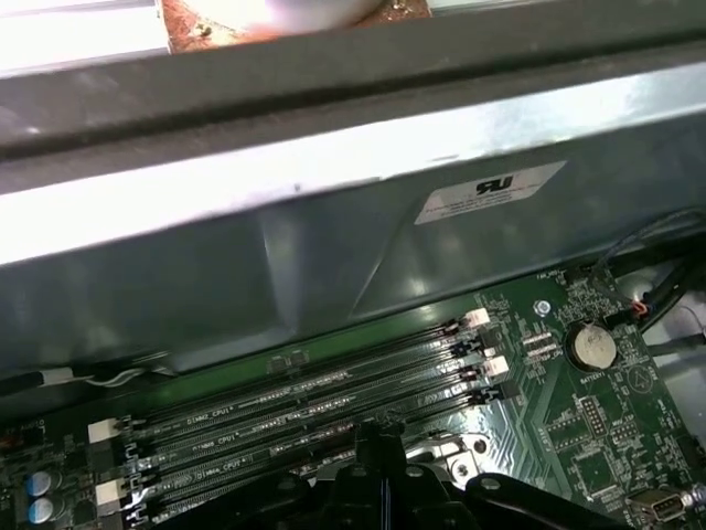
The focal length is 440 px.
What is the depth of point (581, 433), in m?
0.19
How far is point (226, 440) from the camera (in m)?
0.17
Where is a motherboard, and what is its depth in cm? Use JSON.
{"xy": [527, 370], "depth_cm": 19.6}
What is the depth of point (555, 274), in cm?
21.3
